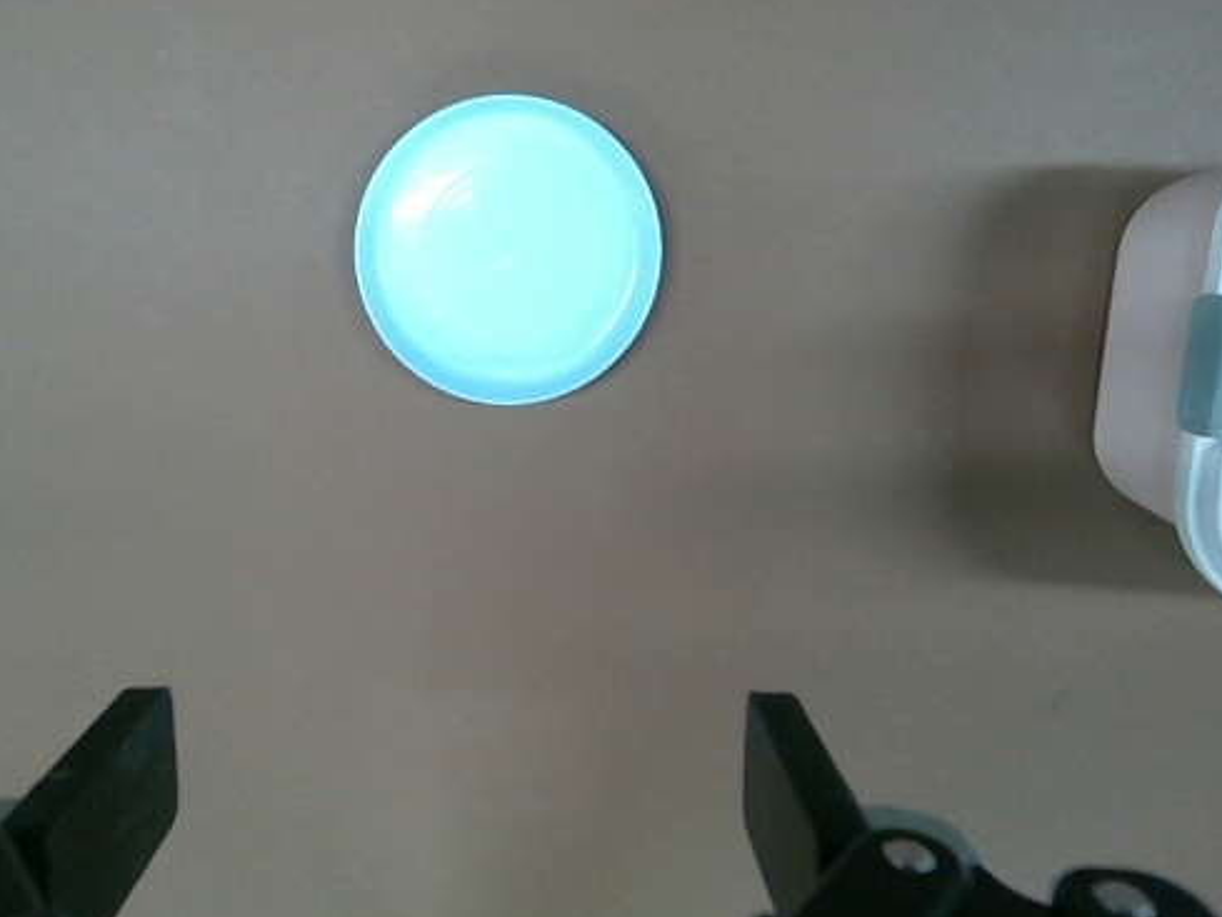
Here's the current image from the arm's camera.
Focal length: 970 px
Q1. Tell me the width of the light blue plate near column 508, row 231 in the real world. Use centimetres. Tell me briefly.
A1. It's about 18.5 cm across.

